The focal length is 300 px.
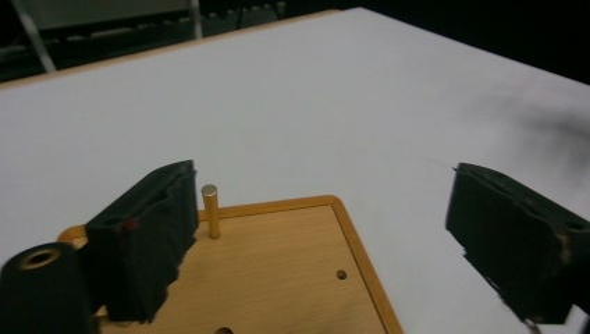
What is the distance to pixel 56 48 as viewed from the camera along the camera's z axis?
1.704 m

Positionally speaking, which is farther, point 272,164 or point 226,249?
point 272,164

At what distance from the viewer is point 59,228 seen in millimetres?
191

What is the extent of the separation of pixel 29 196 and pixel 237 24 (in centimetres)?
210.9

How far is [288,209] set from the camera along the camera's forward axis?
0.194 m

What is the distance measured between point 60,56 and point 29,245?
6.394 feet

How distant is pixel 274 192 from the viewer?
233 millimetres

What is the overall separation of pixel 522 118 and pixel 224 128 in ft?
1.146

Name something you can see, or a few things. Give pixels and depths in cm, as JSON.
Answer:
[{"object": "thin peg", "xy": [209, 210], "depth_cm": 15.7}]

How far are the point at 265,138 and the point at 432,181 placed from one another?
153 millimetres

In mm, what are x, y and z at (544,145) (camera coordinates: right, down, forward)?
(270, -23, 321)

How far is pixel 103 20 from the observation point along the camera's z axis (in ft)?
5.029

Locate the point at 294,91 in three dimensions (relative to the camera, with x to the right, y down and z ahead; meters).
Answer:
(0.001, -0.088, 0.354)

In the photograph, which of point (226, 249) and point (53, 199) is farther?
point (53, 199)

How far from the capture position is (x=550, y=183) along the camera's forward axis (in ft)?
0.905

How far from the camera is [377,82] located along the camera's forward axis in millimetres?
391

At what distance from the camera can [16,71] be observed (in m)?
1.440

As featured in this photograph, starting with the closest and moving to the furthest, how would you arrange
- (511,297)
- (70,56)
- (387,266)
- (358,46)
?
(511,297) < (387,266) < (358,46) < (70,56)
